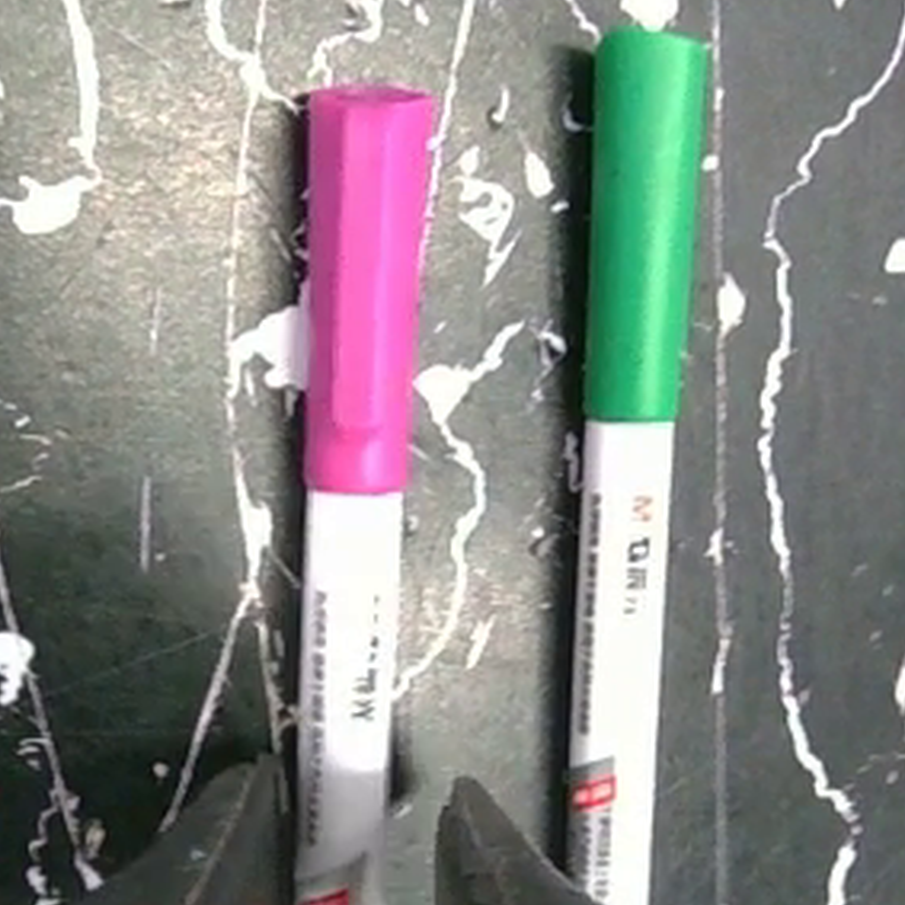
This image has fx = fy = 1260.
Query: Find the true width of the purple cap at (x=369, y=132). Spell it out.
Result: one centimetre
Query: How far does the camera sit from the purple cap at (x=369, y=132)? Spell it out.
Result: twelve centimetres
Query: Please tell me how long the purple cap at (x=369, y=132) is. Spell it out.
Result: four centimetres
